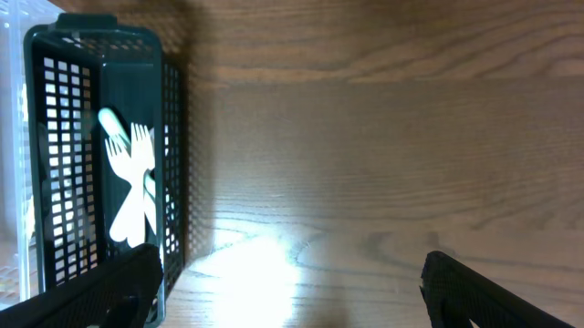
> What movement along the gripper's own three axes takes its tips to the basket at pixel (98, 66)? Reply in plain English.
Roughly 22.7 cm left, 3.1 cm up and 28.7 cm forward.
